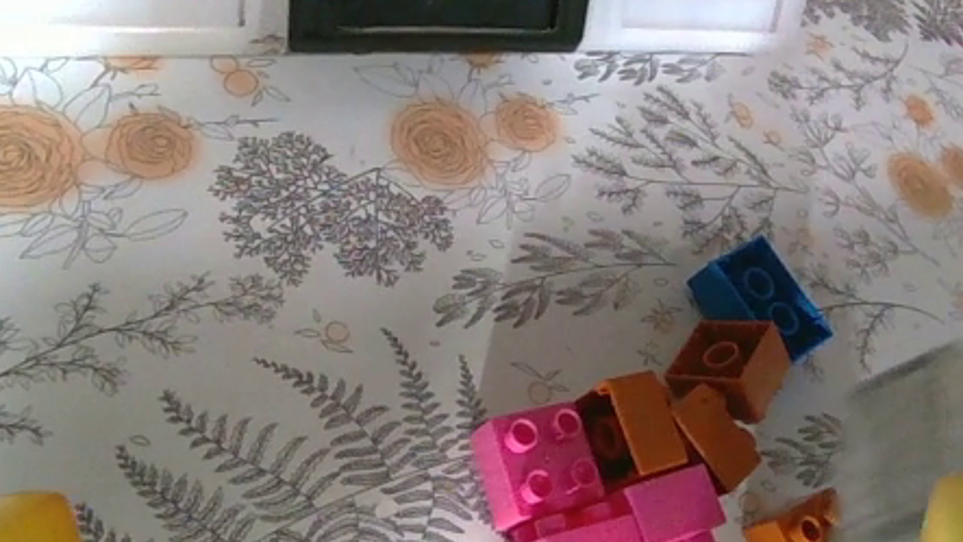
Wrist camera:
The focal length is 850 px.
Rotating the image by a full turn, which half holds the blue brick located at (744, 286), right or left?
Right
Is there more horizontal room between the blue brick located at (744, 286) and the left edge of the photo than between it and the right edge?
Yes
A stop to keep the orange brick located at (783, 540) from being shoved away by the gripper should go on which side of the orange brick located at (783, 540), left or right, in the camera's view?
Right
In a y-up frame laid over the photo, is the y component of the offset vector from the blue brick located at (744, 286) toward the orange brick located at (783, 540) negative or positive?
Negative
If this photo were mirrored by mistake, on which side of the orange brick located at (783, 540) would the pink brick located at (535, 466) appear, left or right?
Right
